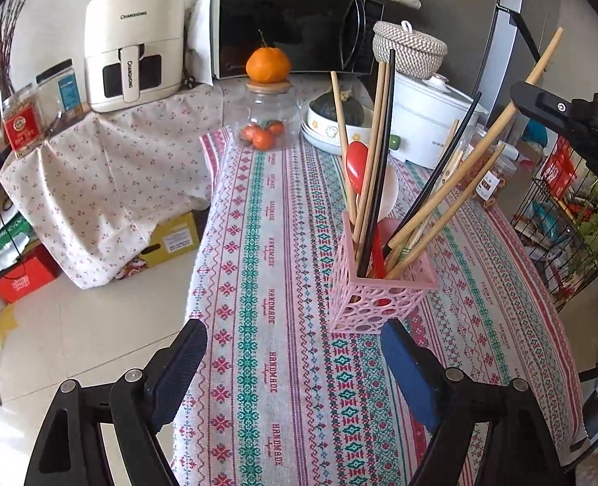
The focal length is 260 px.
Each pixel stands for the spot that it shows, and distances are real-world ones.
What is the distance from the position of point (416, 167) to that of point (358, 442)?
1.711ft

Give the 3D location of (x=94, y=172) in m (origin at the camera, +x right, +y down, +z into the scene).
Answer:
(-0.455, -0.164, 0.421)

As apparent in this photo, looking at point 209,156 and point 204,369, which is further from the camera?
point 209,156

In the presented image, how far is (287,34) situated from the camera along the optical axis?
17.26 inches

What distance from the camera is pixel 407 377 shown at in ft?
0.265

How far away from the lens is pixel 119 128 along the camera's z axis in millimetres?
407

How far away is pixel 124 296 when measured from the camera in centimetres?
56.5

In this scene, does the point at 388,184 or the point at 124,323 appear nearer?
the point at 388,184

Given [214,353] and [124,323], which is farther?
[124,323]

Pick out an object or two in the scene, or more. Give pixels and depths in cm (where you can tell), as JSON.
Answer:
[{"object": "pink perforated utensil basket", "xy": [380, 295], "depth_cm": 19.5}, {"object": "red spoon", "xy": [356, 167], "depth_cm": 19.0}, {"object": "glass jar", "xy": [268, 120]}, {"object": "wire rack", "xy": [571, 222]}]

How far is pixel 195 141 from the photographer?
1.799 feet

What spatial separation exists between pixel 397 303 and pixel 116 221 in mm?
587

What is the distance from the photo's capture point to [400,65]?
16.53 inches

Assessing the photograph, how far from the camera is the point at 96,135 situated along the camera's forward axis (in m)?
0.383

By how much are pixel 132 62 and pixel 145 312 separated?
571 millimetres

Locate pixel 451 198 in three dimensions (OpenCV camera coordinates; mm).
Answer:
(311, -93, 451)

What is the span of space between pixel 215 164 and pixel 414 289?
0.521 m

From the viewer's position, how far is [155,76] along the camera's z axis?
395mm
